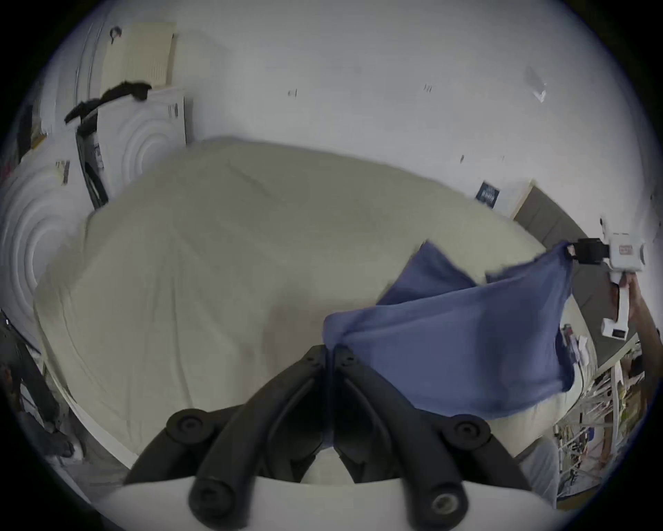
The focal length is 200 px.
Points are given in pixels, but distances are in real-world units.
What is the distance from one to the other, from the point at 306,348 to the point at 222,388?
0.11 meters

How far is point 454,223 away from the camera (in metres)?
0.56

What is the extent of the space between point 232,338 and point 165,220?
0.32 metres

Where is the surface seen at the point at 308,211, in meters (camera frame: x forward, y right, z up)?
(0.410, -0.050, 0.119)

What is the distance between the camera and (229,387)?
169 millimetres

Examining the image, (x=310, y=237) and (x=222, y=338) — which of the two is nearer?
(x=222, y=338)

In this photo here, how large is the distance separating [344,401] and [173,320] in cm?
24.9

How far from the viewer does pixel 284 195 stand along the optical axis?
0.44m

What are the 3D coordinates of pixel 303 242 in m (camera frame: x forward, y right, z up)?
(0.339, -0.051, 0.042)

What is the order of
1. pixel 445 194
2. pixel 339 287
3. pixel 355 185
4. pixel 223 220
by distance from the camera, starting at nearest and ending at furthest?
pixel 339 287 → pixel 223 220 → pixel 355 185 → pixel 445 194

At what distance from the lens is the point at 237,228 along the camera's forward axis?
0.33 meters

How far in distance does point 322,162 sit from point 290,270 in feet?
1.81

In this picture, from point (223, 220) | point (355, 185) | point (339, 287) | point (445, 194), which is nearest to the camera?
point (339, 287)

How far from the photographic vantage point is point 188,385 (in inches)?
6.09

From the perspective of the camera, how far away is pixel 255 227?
34.2cm

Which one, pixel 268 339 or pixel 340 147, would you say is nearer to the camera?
pixel 268 339

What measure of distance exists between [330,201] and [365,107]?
2.274 ft

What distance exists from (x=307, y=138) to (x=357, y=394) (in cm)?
108.3

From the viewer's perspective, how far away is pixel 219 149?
25.08 inches

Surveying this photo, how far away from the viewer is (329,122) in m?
0.80

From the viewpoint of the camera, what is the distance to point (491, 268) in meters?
0.43

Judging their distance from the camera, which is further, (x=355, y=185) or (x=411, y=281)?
(x=355, y=185)

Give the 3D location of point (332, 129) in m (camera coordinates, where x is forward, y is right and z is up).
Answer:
(0.831, 0.003, 0.689)
